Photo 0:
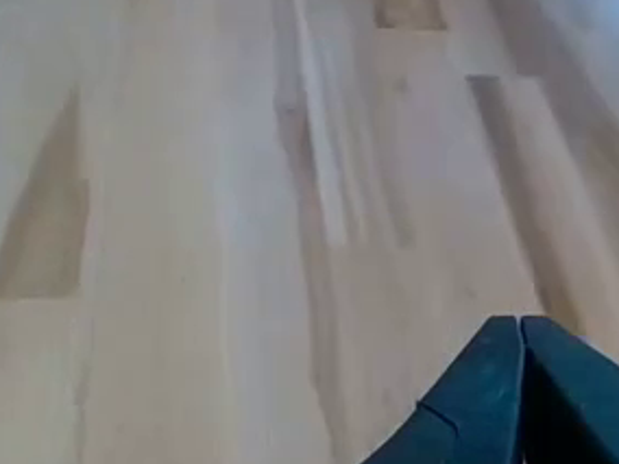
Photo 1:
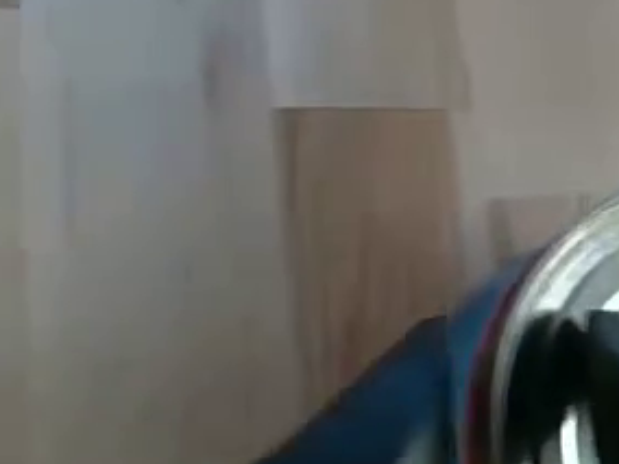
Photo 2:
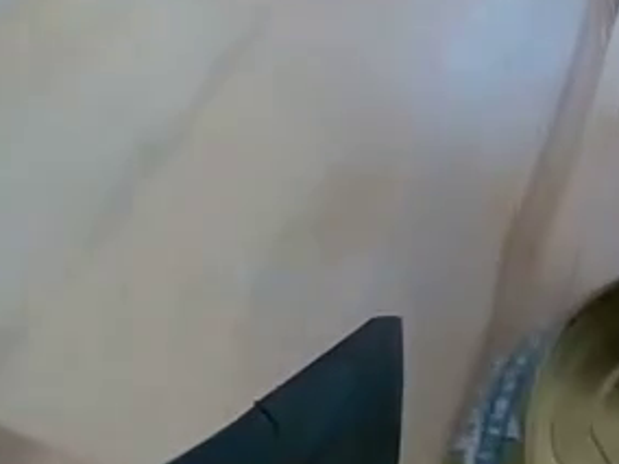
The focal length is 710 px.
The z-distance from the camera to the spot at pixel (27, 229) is fourteen centimetres.
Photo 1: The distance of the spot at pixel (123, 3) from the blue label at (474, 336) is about nine centimetres.
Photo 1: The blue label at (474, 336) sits ten centimetres from the camera.
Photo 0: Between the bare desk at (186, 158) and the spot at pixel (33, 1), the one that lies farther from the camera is the spot at pixel (33, 1).
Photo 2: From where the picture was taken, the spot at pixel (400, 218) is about seventeen centimetres away.
